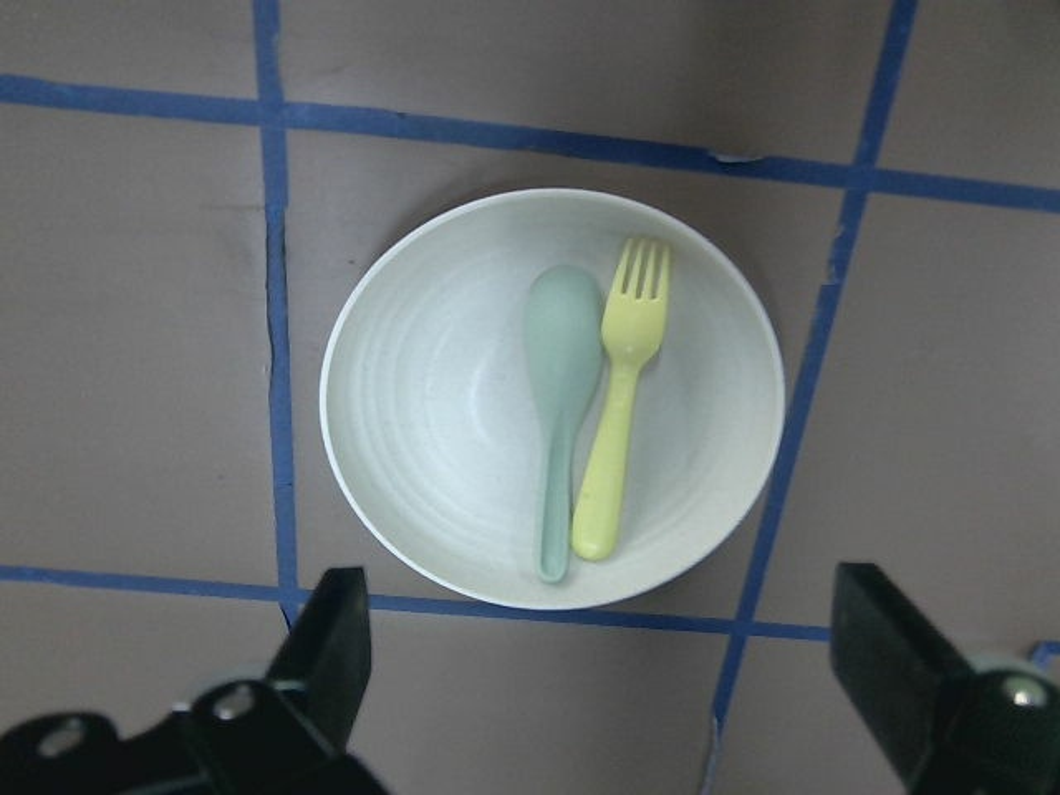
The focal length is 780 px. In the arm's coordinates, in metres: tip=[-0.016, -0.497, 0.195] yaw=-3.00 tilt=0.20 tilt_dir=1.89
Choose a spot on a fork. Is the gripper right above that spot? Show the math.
Fork: at (635, 313)
Where the gripper would land: (563, 315)
Error right in the picture ≈ 0.029 m
Error up in the picture ≈ 0.003 m
Picture right, in the arm's axes = (cos(yaw), sin(yaw)) = (cos(-3.00), sin(-3.00)) = (-0.990, -0.141)
Picture up, in the arm's axes = (-sin(yaw), cos(yaw)) = (0.141, -0.990)
Move = error right · picture right + error up · picture up = 0.029 · (-0.990, -0.141) + 0.003 · (0.141, -0.990) = (-0.028, -0.007) m
New position = tip + move = (-0.016, -0.497) + (-0.028, -0.007) = (-0.044, -0.504) m
Distance to move = √((-0.028)² + (-0.007)²) = 0.029 m
Lined up (within 0.02 m)? 0.029 ≥ 0.02, so no
